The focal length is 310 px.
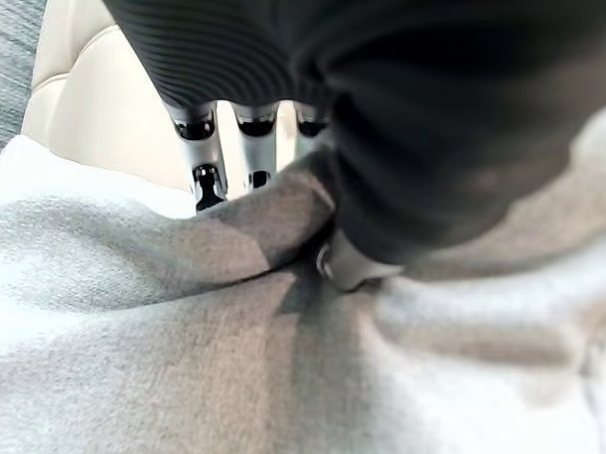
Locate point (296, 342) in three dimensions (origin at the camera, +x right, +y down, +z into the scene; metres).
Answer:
(-0.002, 0.035, 0.091)

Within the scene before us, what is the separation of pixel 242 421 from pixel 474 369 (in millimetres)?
68

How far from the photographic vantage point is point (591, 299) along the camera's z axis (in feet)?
0.303

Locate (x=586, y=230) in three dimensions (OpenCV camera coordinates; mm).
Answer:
(92, 1, 99)

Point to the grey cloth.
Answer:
[183, 367]

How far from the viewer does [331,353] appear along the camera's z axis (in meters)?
0.088

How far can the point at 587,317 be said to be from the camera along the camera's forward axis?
0.304 ft

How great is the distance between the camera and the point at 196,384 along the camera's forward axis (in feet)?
0.269

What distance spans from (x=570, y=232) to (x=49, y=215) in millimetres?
163

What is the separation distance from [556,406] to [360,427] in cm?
6.5

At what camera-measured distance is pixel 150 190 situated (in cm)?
9.8

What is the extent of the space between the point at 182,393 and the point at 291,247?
0.163ft

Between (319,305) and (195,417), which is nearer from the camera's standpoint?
(195,417)

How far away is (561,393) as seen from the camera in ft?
0.297

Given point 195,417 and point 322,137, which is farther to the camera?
point 322,137

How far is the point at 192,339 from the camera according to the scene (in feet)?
0.289

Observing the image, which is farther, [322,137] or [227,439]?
[322,137]

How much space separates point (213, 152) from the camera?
0.439 ft
